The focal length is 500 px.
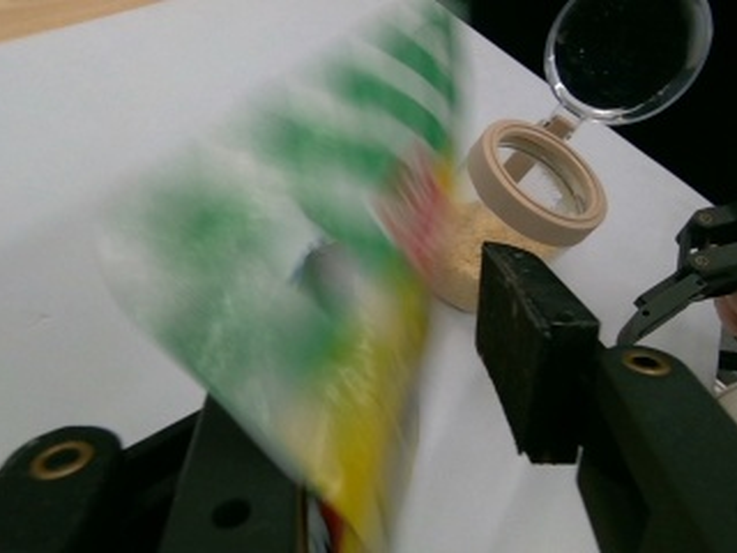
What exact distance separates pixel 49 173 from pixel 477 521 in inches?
11.20

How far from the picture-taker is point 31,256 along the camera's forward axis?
0.772 feet

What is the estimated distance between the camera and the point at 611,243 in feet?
1.379

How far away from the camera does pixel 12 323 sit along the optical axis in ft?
0.710

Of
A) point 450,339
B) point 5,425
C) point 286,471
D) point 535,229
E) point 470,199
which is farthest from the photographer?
point 450,339

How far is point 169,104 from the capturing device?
0.322 m

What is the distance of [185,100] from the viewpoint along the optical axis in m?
0.330

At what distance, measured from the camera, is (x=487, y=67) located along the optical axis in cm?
51.2

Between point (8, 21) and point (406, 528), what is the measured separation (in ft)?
1.326

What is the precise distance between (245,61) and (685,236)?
31.5cm

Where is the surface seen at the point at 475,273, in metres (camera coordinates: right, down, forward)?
(0.063, -0.002, 0.294)

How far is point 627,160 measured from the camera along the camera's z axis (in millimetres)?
511

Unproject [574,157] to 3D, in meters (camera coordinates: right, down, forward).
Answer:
(0.121, -0.069, 0.292)

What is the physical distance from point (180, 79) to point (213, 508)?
346 mm

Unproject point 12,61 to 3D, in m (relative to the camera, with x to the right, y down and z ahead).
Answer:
(-0.212, -0.128, 0.295)

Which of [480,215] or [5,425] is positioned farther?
[480,215]

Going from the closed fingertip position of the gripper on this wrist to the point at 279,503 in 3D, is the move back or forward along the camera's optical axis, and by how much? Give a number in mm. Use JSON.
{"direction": "back", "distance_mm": 58}

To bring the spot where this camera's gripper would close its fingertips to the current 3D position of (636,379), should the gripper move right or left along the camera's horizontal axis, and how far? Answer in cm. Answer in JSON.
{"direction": "right", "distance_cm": 2.6}

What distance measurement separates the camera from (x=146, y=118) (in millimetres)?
309

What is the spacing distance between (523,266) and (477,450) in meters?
0.202

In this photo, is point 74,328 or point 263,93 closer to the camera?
point 74,328

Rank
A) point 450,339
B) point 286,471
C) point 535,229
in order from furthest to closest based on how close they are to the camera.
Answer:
point 450,339, point 535,229, point 286,471

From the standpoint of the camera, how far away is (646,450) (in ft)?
0.182

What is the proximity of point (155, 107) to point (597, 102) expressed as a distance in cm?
26.9

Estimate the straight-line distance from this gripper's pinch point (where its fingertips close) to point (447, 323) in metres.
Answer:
0.202

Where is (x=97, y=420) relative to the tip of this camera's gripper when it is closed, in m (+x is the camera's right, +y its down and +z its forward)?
(-0.123, 0.058, 0.096)

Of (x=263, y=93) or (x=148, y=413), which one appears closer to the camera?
(x=148, y=413)
